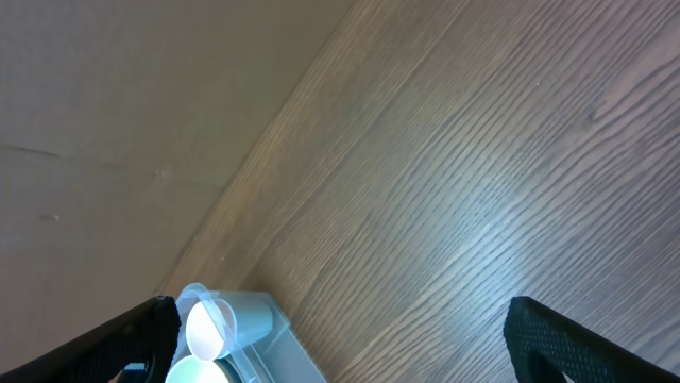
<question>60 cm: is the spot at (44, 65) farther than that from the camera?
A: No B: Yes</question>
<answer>A</answer>
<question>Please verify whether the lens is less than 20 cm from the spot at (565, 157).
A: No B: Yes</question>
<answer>A</answer>
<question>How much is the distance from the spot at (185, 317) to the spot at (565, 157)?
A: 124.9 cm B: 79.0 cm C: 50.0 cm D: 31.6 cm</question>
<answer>C</answer>
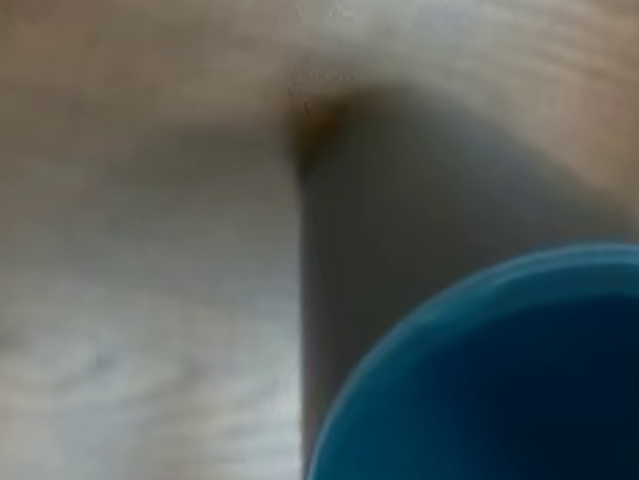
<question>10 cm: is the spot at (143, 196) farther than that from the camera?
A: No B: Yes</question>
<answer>B</answer>
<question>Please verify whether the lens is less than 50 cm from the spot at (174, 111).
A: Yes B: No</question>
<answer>A</answer>
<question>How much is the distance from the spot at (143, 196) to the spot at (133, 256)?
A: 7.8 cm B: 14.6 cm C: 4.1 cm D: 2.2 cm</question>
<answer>D</answer>
